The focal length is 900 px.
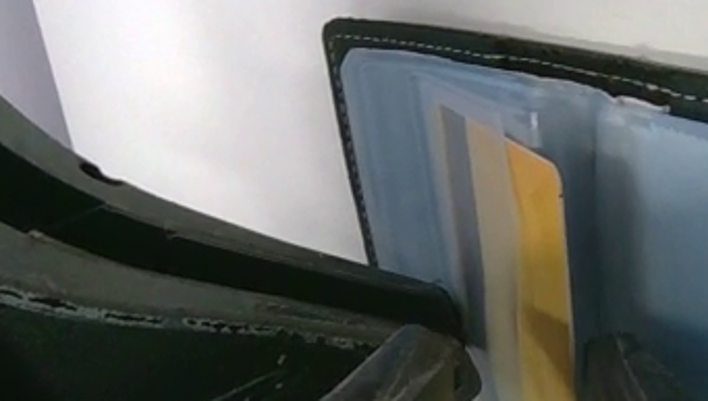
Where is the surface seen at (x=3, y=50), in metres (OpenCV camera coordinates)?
(-0.212, -0.092, 0.613)

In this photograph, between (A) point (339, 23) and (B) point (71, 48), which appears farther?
(B) point (71, 48)

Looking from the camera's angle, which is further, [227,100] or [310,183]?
[227,100]

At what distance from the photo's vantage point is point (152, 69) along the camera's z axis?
38.3cm

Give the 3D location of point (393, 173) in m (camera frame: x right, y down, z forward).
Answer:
(0.009, -0.006, 0.193)

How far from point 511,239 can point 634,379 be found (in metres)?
0.05

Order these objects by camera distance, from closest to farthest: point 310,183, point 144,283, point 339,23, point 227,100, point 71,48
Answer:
1. point 144,283
2. point 339,23
3. point 310,183
4. point 227,100
5. point 71,48

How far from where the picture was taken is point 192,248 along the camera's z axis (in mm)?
185

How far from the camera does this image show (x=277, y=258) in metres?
0.19

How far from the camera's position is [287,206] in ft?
0.95

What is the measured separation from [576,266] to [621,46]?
3.6cm

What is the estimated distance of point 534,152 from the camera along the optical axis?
0.463 feet

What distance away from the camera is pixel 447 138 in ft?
0.55

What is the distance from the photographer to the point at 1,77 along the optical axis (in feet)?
2.02

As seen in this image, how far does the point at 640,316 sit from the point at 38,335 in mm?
98

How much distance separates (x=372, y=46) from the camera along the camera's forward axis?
20.3cm

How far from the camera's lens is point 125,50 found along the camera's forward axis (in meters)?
0.41

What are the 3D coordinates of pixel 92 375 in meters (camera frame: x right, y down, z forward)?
(-0.043, 0.030, 0.161)

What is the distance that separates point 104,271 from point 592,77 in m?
0.09

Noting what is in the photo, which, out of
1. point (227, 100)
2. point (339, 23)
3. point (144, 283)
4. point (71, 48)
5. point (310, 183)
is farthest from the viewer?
point (71, 48)

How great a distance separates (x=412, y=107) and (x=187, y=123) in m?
0.20

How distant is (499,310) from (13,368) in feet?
0.27

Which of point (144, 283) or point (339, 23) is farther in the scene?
point (339, 23)
